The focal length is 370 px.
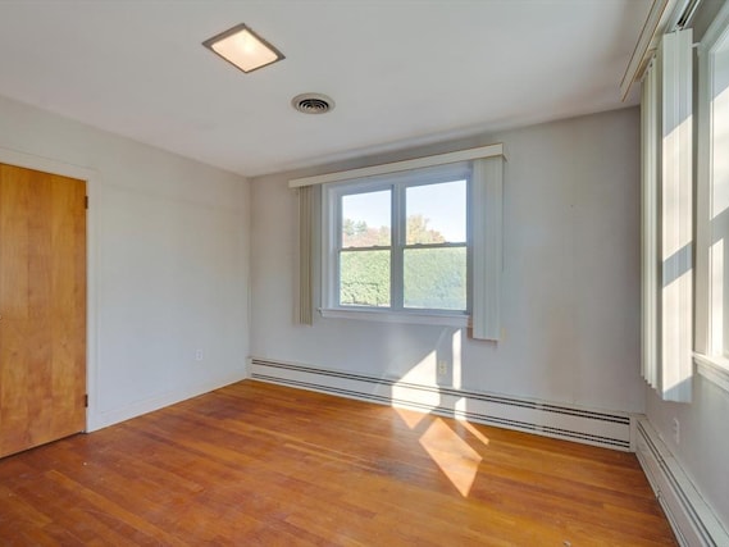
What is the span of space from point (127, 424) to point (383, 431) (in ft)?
7.08

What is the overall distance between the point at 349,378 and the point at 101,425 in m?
2.18

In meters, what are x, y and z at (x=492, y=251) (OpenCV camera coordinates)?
(1.04, -0.18, 3.10)

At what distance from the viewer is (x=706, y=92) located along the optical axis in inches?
66.4

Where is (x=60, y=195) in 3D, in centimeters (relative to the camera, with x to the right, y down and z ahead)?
(-234, -60, 274)

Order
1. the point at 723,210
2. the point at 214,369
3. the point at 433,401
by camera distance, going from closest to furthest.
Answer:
the point at 723,210
the point at 433,401
the point at 214,369

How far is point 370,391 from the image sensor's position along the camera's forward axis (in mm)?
3691

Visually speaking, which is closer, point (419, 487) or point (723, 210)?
point (723, 210)

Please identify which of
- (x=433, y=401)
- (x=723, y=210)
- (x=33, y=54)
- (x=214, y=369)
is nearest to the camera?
(x=723, y=210)

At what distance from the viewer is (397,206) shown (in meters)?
3.66

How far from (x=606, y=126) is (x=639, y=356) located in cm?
168

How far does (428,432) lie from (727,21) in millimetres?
2825

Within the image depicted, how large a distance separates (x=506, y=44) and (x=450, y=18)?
407mm

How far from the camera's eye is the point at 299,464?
2.45m

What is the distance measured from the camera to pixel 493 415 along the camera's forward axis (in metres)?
3.13

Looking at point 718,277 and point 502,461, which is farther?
point 502,461

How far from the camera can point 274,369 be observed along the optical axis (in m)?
4.27

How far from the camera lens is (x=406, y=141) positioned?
3.39 m

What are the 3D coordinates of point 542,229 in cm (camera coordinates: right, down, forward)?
(140, -35, 301)

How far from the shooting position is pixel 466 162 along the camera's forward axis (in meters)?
3.23

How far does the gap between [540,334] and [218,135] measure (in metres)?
3.15

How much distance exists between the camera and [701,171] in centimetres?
171
